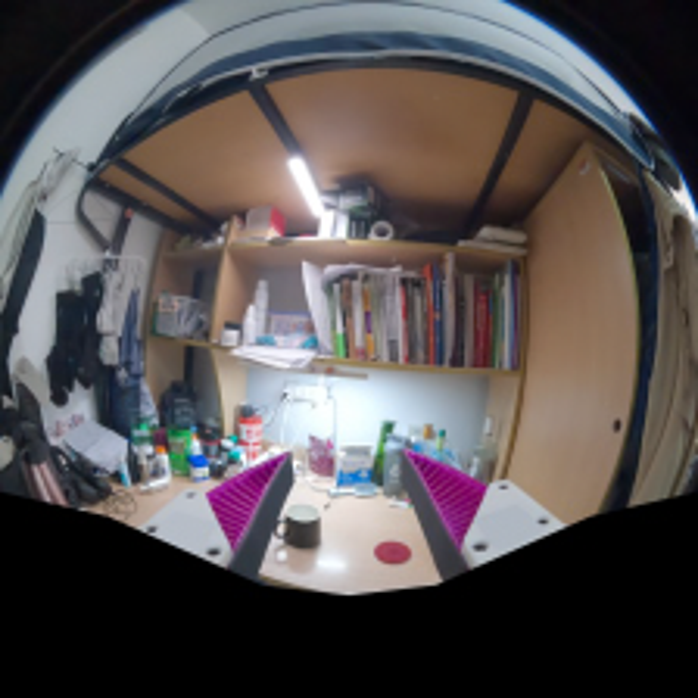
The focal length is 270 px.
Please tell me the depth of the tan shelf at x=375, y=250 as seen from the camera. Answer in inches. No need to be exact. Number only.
33
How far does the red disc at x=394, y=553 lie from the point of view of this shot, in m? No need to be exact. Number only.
0.54
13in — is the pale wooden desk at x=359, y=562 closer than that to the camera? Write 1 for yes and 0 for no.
0
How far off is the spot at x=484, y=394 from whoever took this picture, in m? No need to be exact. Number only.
1.10
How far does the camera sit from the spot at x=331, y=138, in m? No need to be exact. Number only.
0.53
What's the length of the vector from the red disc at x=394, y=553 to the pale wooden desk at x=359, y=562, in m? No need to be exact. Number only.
0.10
